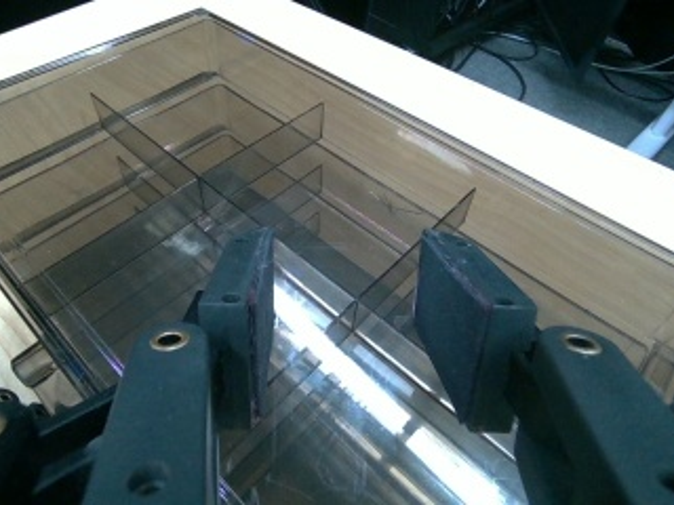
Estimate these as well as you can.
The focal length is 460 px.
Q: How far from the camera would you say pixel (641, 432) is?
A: About 5.5 cm
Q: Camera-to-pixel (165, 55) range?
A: About 20.5 cm
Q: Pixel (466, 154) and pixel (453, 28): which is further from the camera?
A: Pixel (453, 28)
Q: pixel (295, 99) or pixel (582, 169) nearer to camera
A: Pixel (295, 99)
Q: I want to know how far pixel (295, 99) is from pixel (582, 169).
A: About 20.6 cm
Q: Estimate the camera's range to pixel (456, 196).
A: About 17.5 cm
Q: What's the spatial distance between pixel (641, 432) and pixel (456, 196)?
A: About 12.8 cm
